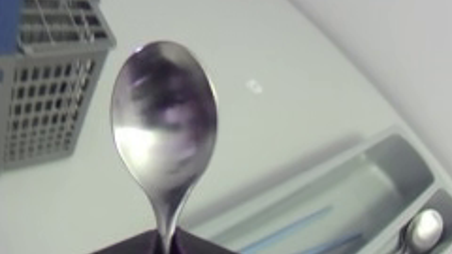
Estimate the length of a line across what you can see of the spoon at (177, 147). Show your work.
Actual size ≈ 2.4 cm
Edge pixels: (121, 154), (214, 144)
Size in pixels = √((214 − 121)² + (154 − 144)²) = 94 px
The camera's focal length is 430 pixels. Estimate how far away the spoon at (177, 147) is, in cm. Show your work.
Depth = focal length × actual size / size in pixels = 430 × 2.4 / 94 = 11.0 cm
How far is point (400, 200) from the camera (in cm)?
45.1
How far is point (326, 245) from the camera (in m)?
0.37
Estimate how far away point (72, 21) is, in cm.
25.8
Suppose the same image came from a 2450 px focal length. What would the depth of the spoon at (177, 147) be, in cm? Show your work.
Depth = focal length × actual size / size in pixels = 2450 × 2.4 / 94 = 62.6 cm
